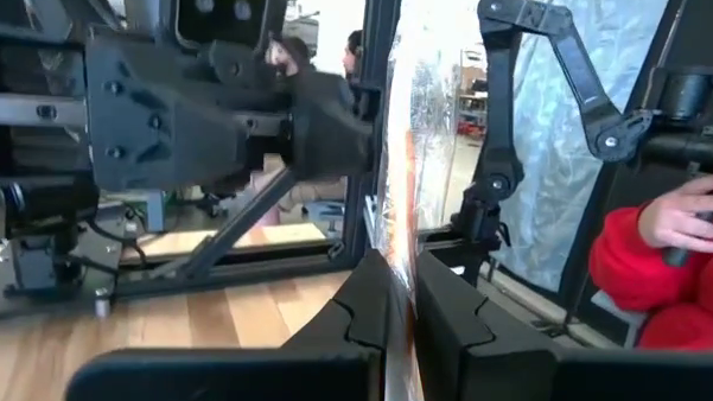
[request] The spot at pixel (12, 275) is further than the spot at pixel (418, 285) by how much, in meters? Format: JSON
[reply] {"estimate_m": 0.333}
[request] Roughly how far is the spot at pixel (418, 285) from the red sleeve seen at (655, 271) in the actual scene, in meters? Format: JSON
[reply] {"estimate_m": 0.550}
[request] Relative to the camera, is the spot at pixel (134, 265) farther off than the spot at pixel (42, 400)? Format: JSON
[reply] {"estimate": true}
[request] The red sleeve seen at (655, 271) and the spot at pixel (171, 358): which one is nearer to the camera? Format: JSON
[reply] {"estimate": "spot at pixel (171, 358)"}
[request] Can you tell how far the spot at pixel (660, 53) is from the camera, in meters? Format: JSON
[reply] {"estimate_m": 1.554}
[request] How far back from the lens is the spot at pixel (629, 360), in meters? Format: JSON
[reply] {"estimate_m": 0.035}
